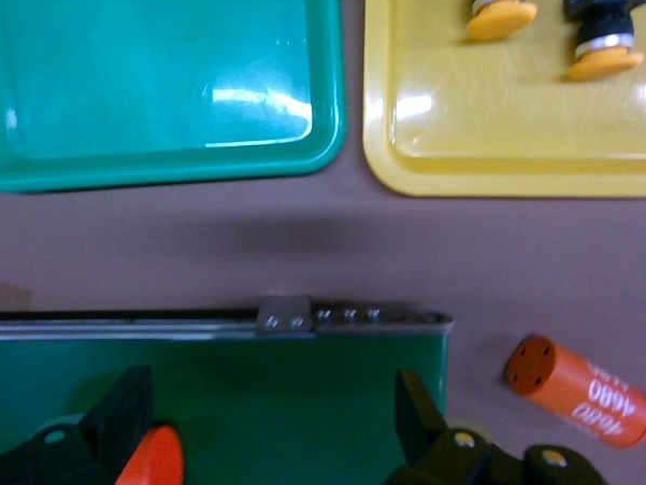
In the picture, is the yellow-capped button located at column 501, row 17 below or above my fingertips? above
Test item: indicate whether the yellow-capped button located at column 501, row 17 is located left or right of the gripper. right
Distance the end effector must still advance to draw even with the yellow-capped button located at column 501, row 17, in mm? approx. 104 millimeters
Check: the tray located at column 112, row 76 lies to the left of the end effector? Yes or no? yes
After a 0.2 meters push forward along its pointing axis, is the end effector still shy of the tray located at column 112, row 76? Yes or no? no
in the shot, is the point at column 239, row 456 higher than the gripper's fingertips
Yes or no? no
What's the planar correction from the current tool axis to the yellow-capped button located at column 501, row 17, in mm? right by 130 millimeters, up by 176 millimeters
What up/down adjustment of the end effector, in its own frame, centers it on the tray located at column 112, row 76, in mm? up by 149 millimeters
